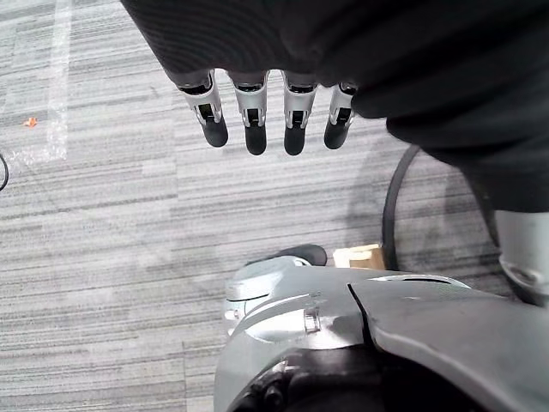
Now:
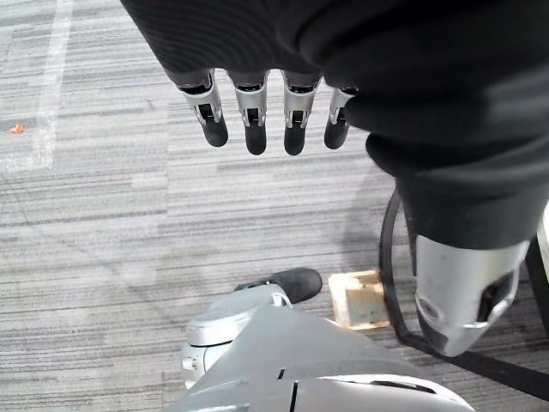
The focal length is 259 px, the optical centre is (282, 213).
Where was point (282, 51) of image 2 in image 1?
on the gripper
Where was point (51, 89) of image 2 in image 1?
[59, 81]
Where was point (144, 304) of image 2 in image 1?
[162, 282]
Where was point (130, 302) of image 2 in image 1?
[150, 280]
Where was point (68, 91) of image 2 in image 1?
[75, 82]
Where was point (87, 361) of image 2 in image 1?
[114, 334]
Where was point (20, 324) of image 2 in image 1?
[50, 303]
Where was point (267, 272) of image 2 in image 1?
[274, 249]
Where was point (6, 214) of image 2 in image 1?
[28, 204]
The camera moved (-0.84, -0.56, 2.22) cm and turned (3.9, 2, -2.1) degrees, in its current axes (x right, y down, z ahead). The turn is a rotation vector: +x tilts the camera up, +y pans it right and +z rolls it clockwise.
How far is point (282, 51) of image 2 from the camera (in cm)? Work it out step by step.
In image 1: it moves with the camera, so can't triangulate
Depth ≈ 7.4 cm
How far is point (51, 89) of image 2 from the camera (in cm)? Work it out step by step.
In image 1: (59, 81)
Lens distortion: small
Corrected for the turn = (59, 81) rotated by (-3.9, -2, 2.1) degrees = (55, 91)
Parallax in x = 55 - 51 = 4 px, too small to triangulate
Depth ≈ 68.7 cm
